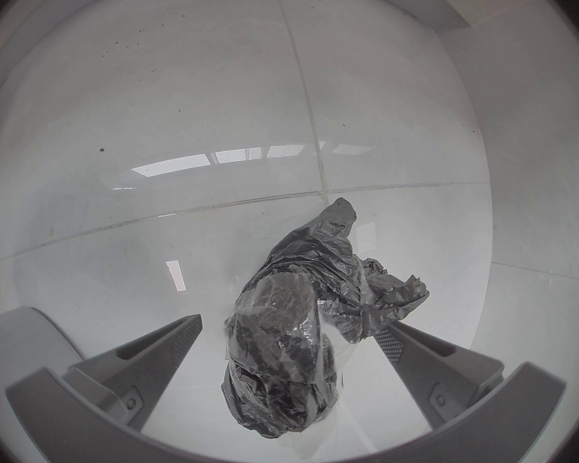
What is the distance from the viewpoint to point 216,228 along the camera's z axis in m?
0.14

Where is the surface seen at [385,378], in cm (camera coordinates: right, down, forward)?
(15.4, 23.2, 20.7)

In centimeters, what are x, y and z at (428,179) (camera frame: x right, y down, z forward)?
(20.5, -7.5, 21.3)

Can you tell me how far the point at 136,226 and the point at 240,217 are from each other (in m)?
0.09

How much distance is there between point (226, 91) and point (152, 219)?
13.3 centimetres

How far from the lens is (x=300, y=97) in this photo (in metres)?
0.15

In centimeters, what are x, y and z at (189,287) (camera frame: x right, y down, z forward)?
(-8.6, 4.9, 13.4)

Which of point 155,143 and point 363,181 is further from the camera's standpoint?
point 363,181

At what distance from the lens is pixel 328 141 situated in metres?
0.16

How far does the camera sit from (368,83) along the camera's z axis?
0.17m

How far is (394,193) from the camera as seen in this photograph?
0.19 m

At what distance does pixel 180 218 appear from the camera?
0.13 m

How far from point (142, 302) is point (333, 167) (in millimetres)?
220

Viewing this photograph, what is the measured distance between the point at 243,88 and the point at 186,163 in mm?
90

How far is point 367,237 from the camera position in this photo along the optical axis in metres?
0.18

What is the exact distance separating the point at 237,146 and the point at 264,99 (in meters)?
0.06

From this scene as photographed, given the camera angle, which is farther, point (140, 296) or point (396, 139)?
point (396, 139)

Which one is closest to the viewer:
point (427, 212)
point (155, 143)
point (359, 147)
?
point (155, 143)

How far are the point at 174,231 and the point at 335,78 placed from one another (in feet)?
0.77

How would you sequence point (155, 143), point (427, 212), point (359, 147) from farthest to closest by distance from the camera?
point (427, 212) → point (359, 147) → point (155, 143)

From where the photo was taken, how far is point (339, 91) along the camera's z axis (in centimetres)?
16.2

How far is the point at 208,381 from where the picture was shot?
13.6 centimetres

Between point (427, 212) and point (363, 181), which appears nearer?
point (363, 181)
